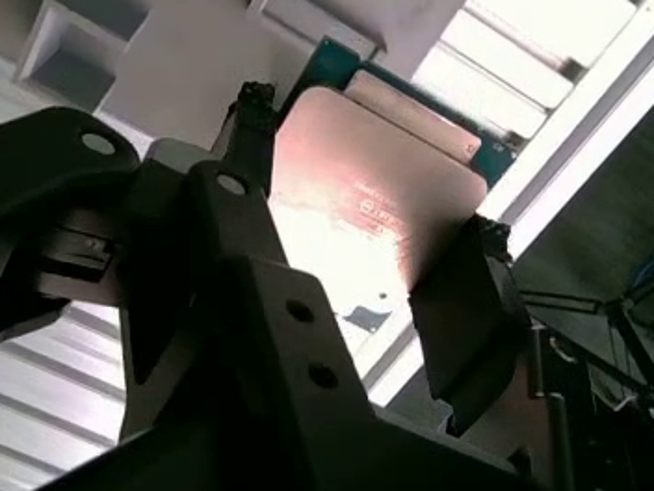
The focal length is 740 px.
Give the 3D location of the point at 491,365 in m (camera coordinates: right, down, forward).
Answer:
(0.028, 0.020, 0.126)

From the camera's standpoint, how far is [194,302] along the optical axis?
95 millimetres

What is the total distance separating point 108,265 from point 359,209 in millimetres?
59

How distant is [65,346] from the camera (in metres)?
0.403

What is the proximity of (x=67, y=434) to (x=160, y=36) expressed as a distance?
25.4 cm

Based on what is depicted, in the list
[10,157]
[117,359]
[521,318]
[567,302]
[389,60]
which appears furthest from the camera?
[567,302]

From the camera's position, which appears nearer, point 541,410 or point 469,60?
point 541,410

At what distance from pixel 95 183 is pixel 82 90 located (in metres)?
0.212

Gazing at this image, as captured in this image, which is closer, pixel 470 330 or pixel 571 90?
pixel 470 330

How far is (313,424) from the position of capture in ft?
0.233

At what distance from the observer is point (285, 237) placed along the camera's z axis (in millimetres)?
147

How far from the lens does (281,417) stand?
0.233ft

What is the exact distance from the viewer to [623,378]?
3.575 feet

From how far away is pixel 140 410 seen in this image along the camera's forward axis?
0.100 m

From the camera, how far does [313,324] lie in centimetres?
8.5

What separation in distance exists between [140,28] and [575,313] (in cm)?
117.9

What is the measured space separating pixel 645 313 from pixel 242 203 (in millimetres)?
1415

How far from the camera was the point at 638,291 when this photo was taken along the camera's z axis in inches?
50.72

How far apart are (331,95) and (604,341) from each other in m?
1.333

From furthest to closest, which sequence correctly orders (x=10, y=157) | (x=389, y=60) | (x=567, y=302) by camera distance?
1. (x=567, y=302)
2. (x=389, y=60)
3. (x=10, y=157)

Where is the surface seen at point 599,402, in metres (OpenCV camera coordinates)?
(0.039, 0.023, 0.107)

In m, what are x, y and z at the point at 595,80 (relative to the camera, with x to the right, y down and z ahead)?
(0.118, -0.073, 0.328)

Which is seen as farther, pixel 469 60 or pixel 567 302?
pixel 567 302
